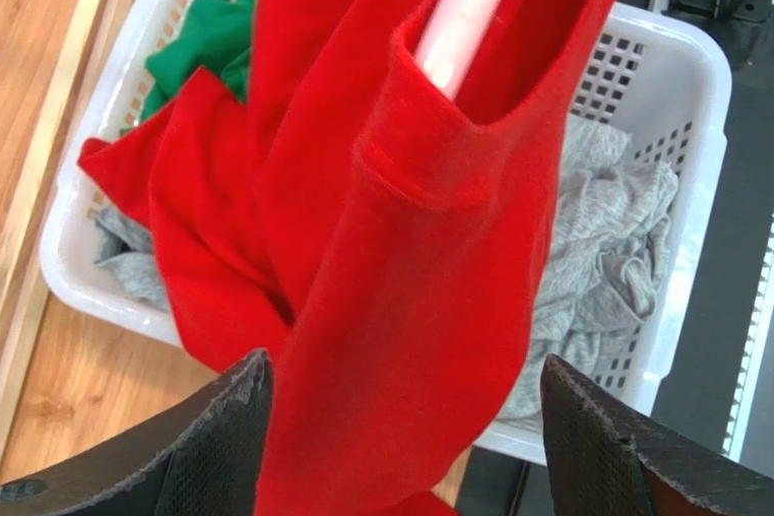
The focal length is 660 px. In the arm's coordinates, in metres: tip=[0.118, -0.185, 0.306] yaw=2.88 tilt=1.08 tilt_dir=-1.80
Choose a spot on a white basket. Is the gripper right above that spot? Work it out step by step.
White basket: pixel (655, 84)
Going straight down, the gripper lands at: (437, 405)
Error right in the image ~ 0.137 m
Error up in the image ~ 0.194 m
Image right, in the arm's axes = (cos(yaw), sin(yaw)) = (cos(2.88), sin(2.88)) = (-0.966, 0.259)
Image up, in the arm's axes = (-sin(yaw), cos(yaw)) = (-0.259, -0.966)
Move = error right * image right + error up * image up = 0.137 * (-0.966, 0.259) + 0.194 * (-0.259, -0.966) = (-0.183, -0.152) m
New position = tip + move = (0.118, -0.185) + (-0.183, -0.152) = (-0.065, -0.337) m
Distance to move = sqrt((-0.183)**2 + (-0.152)**2) = 0.238 m
Lined up (within 0.02 m)? 0.238 >= 0.02, so no
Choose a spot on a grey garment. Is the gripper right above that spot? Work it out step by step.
Grey garment: pixel (609, 252)
Going straight down, the gripper lands at: (437, 405)
Error right in the image ~ 0.096 m
Error up in the image ~ 0.078 m
Image right, in the arm's axes = (cos(yaw), sin(yaw)) = (cos(2.88), sin(2.88)) = (-0.966, 0.259)
Image up, in the arm's axes = (-sin(yaw), cos(yaw)) = (-0.259, -0.966)
Move = error right * image right + error up * image up = 0.096 * (-0.966, 0.259) + 0.078 * (-0.259, -0.966) = (-0.113, -0.050) m
New position = tip + move = (0.118, -0.185) + (-0.113, -0.050) = (0.005, -0.235) m
Distance to move = sqrt((-0.113)**2 + (-0.050)**2) = 0.124 m
Lined up (within 0.02 m)? 0.124 >= 0.02, so no
